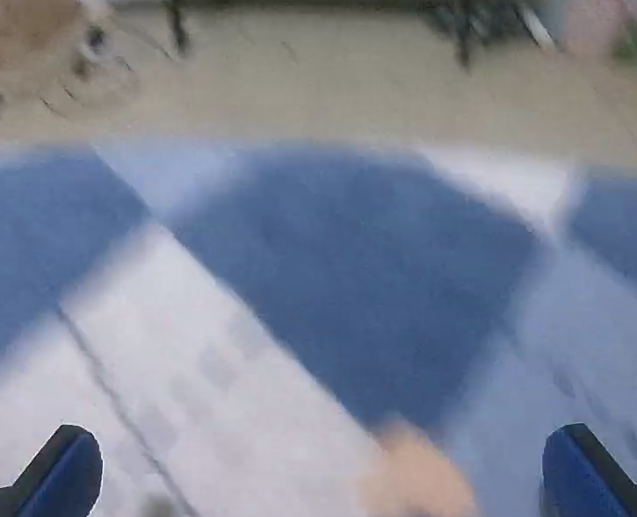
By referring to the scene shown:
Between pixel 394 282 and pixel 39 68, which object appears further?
pixel 39 68

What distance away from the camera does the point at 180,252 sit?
228 millimetres

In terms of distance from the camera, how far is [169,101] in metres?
1.409

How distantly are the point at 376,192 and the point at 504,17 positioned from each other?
1.830 m

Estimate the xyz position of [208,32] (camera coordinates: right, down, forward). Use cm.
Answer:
(-37.9, -78.1, 177.5)

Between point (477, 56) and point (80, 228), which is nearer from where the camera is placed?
point (80, 228)

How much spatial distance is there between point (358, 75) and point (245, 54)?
37.4cm

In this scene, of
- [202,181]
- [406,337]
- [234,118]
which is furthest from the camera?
[234,118]

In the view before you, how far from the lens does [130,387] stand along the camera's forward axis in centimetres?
18.3

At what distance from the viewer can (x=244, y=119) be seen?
1.331m

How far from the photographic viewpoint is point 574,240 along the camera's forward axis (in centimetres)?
22.4

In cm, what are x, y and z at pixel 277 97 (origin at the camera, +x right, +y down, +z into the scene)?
(-10.9, -42.4, 141.4)

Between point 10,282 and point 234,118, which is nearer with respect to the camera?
point 10,282

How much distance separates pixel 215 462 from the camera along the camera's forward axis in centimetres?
16.5

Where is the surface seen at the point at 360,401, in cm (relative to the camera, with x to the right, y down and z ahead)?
(1.4, 4.7, 17.9)

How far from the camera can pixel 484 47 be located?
169.7 centimetres

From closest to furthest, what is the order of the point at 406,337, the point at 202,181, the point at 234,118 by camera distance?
the point at 406,337, the point at 202,181, the point at 234,118

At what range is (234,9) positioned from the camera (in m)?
1.950

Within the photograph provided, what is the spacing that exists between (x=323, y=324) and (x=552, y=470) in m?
0.108

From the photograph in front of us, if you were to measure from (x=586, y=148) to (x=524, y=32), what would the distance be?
759 millimetres

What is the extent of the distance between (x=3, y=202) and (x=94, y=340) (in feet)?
0.388

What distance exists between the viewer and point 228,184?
257 mm
